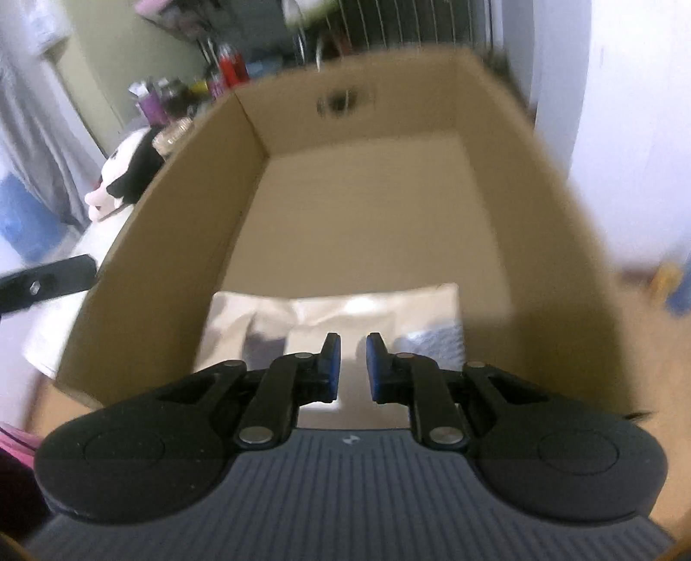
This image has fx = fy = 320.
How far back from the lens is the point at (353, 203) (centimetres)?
34.7 cm

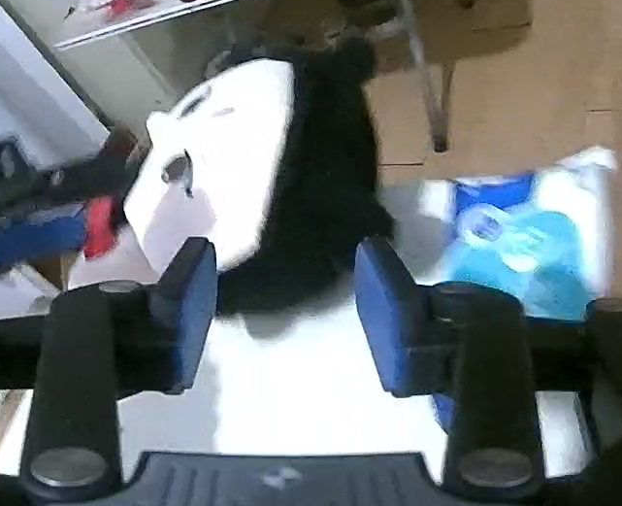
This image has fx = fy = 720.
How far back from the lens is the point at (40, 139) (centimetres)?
137.3 cm

